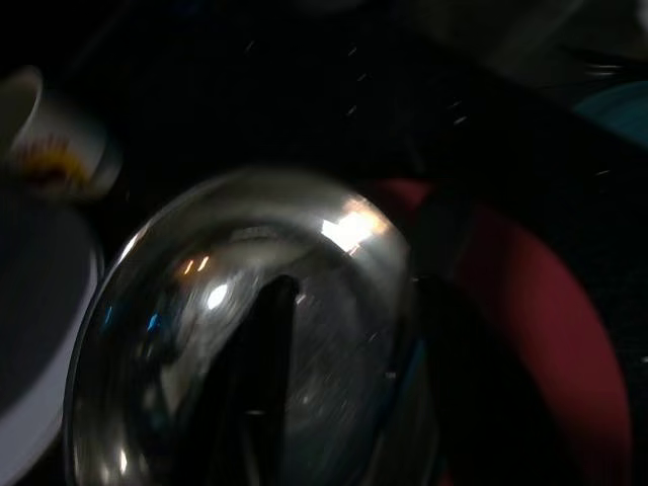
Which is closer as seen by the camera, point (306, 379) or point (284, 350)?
point (284, 350)

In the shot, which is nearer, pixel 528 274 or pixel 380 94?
pixel 528 274

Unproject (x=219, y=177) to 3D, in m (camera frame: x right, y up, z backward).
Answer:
(-0.045, 0.025, -0.175)

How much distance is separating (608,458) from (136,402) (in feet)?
0.591

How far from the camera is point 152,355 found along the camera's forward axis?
0.174 metres

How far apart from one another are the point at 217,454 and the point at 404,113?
0.242 m

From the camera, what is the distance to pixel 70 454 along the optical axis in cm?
16.1

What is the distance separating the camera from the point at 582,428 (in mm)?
151

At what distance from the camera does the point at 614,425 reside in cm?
15.0

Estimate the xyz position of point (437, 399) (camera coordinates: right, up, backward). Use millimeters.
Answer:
(20, -29, -74)

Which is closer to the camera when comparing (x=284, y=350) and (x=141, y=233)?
(x=284, y=350)

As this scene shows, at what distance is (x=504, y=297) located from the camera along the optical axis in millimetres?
181

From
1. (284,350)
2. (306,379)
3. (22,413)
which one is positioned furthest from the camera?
(22,413)

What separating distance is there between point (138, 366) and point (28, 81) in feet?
0.870

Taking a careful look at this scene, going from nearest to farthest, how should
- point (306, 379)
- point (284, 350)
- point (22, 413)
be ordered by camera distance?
point (284, 350) → point (306, 379) → point (22, 413)

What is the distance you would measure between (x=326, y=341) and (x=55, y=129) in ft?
0.939

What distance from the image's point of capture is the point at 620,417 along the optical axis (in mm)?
150

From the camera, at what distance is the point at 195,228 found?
18.2cm

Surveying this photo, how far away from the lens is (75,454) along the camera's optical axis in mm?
160

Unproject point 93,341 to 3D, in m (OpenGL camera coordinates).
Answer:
(-0.098, -0.044, -0.174)

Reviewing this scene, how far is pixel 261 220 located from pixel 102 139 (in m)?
0.248

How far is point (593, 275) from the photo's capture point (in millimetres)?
181
